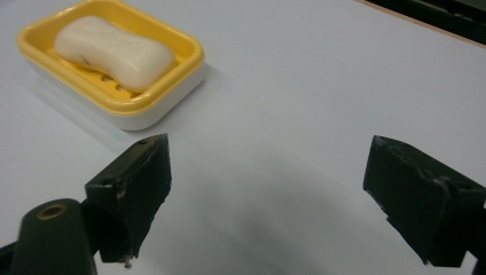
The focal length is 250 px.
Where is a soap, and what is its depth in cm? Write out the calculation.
Location: (93, 44)
Edge pixels: (64, 27), (162, 75)
Size in pixels = sqrt((162 - 64)**2 + (75 - 27)**2) = 109 px
Real size ~ 8.6 cm
Distance = focal length * real size / size in pixels = 250 * 8.6 / 109 = 19.7 cm
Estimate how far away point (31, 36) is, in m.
0.197
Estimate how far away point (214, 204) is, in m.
0.170
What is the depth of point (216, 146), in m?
0.196
